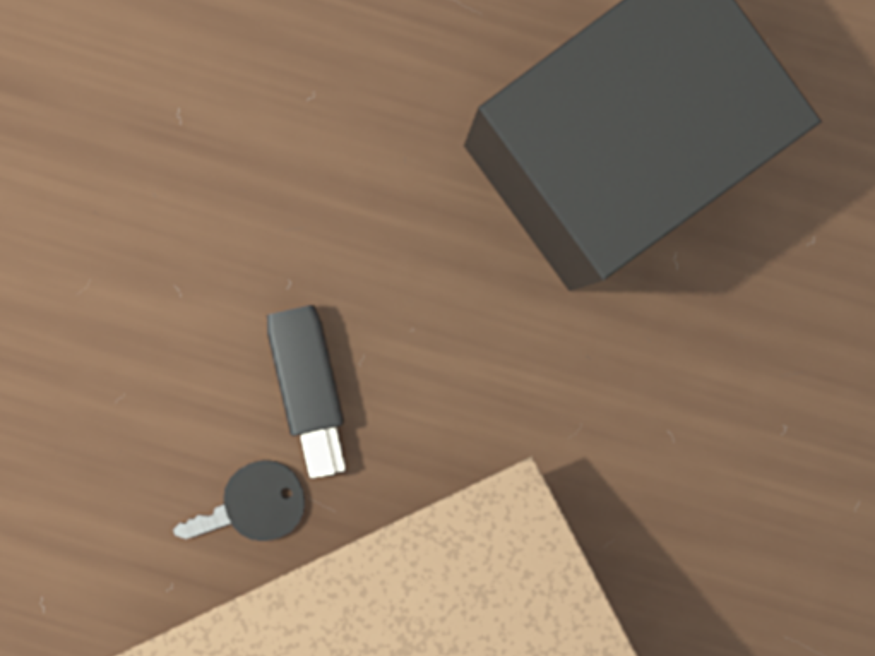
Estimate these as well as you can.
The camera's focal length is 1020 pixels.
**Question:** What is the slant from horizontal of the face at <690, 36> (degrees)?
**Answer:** 0

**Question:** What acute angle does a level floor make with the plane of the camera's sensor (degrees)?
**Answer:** 3

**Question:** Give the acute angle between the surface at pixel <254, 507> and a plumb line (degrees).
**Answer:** 90

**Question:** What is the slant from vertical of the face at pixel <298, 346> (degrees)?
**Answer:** 90

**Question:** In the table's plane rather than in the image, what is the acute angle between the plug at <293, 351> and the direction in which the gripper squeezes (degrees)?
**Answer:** 76

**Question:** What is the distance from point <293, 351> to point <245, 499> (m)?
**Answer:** 0.054

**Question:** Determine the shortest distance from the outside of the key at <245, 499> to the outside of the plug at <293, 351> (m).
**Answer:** 0.005

